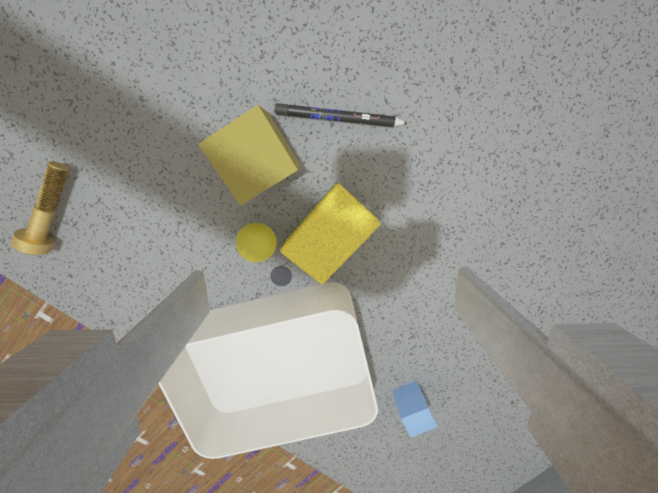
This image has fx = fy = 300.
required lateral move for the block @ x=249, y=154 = left
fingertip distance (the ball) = 0.176 meters
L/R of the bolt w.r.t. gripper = left
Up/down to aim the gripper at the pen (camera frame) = up
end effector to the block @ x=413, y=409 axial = 0.166 meters
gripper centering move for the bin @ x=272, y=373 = left: 0.071 meters / down: 0.211 meters
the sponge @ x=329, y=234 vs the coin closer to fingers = the sponge
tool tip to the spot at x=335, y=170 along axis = 0.201 meters
